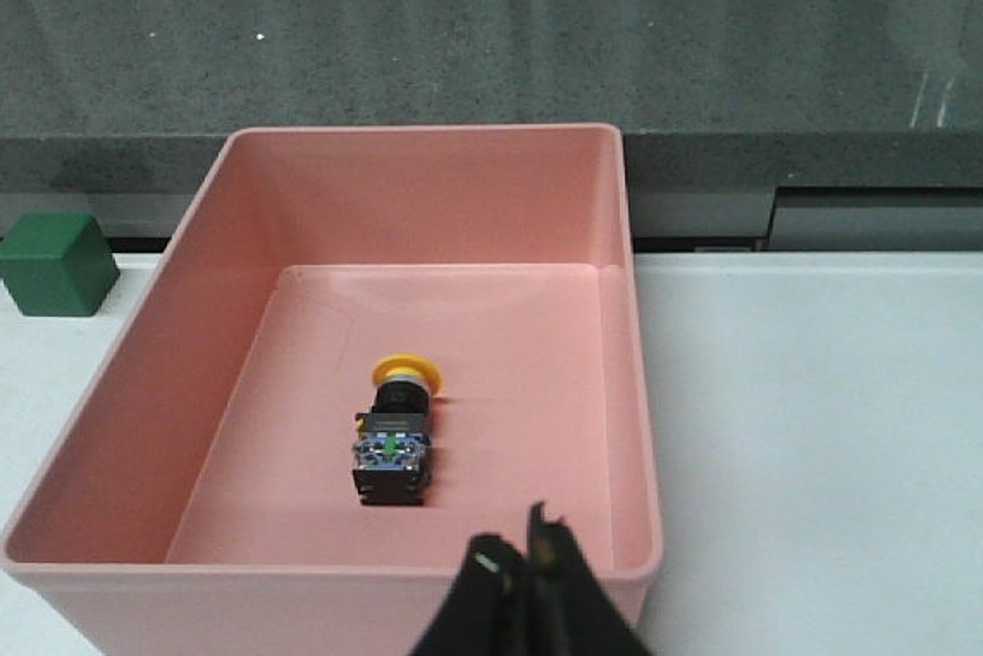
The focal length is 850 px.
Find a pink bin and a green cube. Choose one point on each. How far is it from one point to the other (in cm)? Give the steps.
Pink bin: pixel (193, 526), depth ≈ 43.2 cm
Green cube: pixel (55, 264), depth ≈ 53.0 cm
Gap across the image ≈ 18.8 cm
Depth gap = 53.0 − 43.2 = 9.8 cm
Distance = √(gap across the image² + depth gap²) = √(18.8² + 9.8²) = 21.2 cm
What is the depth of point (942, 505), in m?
0.428
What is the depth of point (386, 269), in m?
0.580
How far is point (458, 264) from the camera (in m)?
0.579
